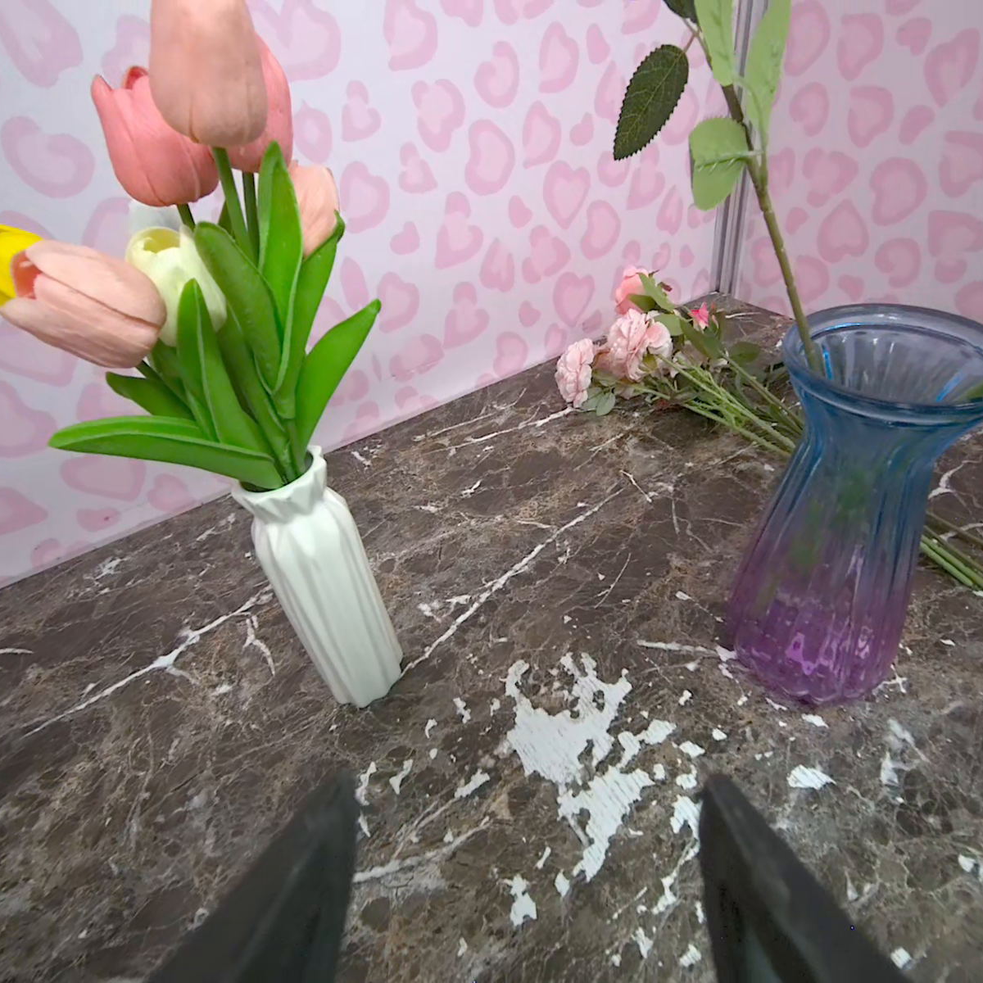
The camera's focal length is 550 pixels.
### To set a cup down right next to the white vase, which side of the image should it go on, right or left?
left

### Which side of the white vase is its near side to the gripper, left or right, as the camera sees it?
right

